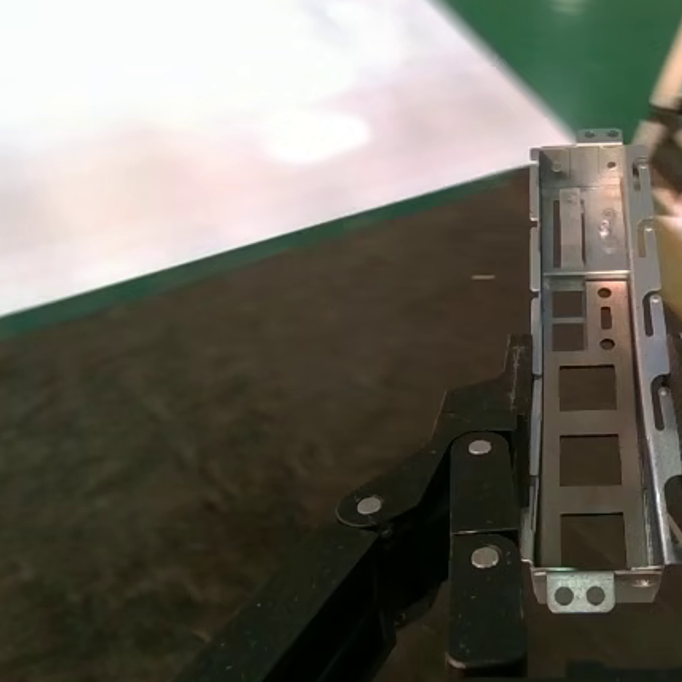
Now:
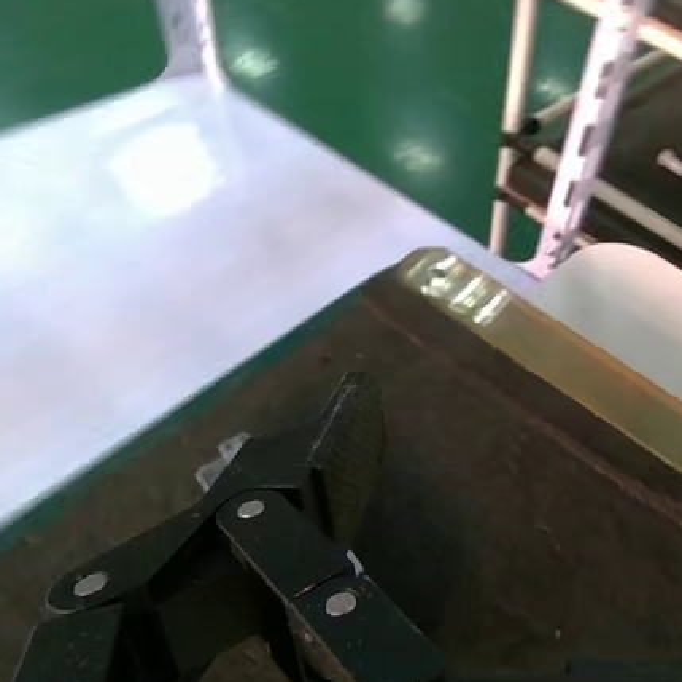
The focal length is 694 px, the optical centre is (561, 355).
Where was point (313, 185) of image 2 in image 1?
[471, 88]
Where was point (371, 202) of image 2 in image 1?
[524, 120]
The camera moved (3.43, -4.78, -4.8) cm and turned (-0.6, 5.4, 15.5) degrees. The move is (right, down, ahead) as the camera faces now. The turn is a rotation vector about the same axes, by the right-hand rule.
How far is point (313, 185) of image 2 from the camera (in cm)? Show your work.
Same point in image 1: (471, 88)
Lens distortion: small
Without the rotation = (471, 88) rotated by (0.6, -5.4, -15.5) degrees = (332, 117)
Parallax in y = 117 − 185 = -68 px
Pixels from centre = 117 − 355 = -238 px
Depth = (focal length × move down − pixels from centre × move ahead) / parallax = (694 × (-4.78) − (-238) × (-4.8)) / (-68) = (-3317.32 − 1142.4) / (-68) = -4459.72 / (-68) = 65.6 cm
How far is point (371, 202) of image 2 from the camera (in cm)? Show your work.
Same point in image 1: (524, 120)
Lens distortion: small
Without the rotation = (524, 120) rotated by (0.6, -5.4, -15.5) degrees = (395, 136)
Parallax in y = 136 − 202 = -66 px
Pixels from centre = 136 − 355 = -219 px
Depth = (focal length × move down − pixels from centre × move ahead) / parallax = (694 × (-4.78) − (-219) × (-4.8)) / (-66) = (-3317.32 − 1051.2) / (-66) = -4368.52 / (-66) = 66.2 cm
